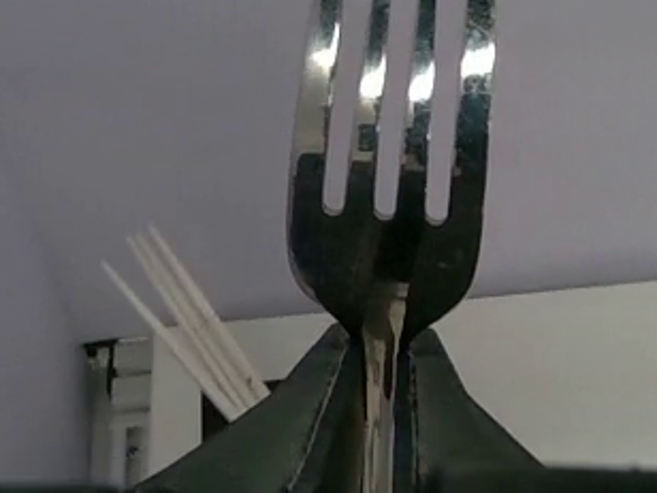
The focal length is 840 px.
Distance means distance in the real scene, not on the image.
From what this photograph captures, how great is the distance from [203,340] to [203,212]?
0.155 m

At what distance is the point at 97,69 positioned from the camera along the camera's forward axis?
0.436m

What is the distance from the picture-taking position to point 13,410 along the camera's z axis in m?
0.440

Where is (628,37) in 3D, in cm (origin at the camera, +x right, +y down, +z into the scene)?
(16.7, -11.7, 45.1)

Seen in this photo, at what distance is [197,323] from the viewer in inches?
15.07

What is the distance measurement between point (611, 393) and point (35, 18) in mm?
415

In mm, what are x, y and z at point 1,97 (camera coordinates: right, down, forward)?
(-167, -76, 443)

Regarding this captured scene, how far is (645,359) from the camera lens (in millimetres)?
566

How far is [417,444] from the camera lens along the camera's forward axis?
0.090 meters

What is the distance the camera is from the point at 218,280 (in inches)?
22.70

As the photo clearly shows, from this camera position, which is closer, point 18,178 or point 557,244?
point 18,178

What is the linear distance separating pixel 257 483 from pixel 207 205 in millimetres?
448

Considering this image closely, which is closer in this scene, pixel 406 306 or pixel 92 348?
pixel 406 306

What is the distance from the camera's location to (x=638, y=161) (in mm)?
528

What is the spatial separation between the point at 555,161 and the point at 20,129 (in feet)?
1.031

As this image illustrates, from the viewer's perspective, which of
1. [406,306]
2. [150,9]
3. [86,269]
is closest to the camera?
[406,306]

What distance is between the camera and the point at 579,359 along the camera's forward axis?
56.9 centimetres

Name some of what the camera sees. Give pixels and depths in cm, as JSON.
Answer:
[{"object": "silver fork", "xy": [389, 259], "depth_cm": 12.6}]
